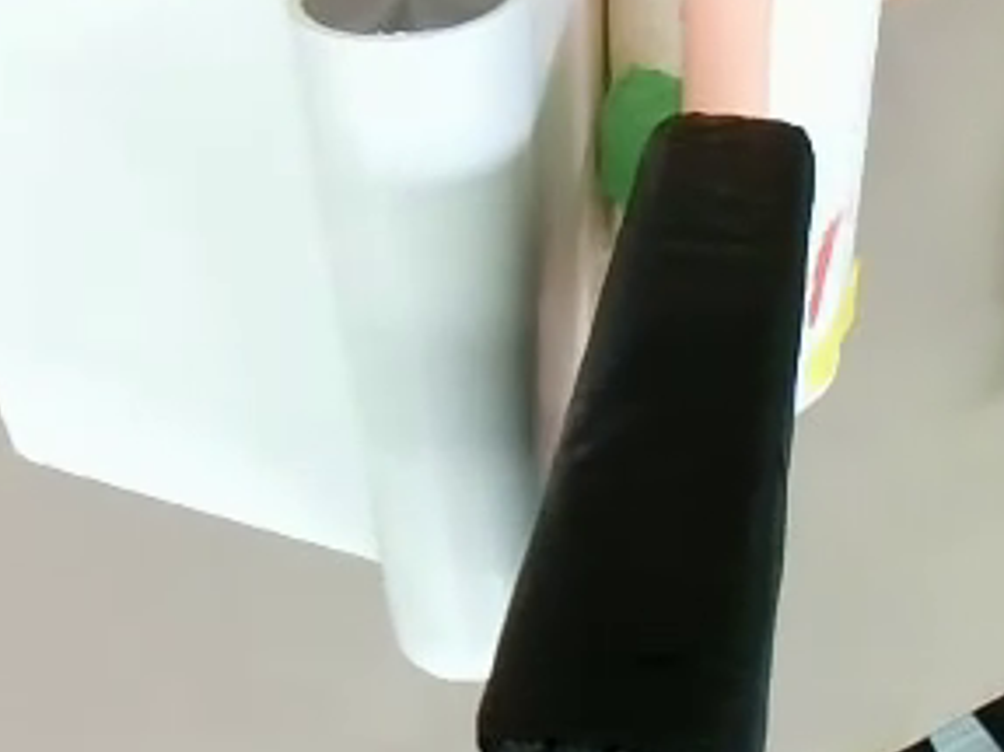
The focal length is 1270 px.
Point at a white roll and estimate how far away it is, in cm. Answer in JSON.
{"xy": [418, 78], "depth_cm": 12.4}
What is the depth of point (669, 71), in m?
0.172
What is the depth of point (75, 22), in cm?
15.3
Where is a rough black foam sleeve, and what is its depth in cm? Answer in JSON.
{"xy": [620, 718], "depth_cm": 8.4}
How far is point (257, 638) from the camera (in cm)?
30.4
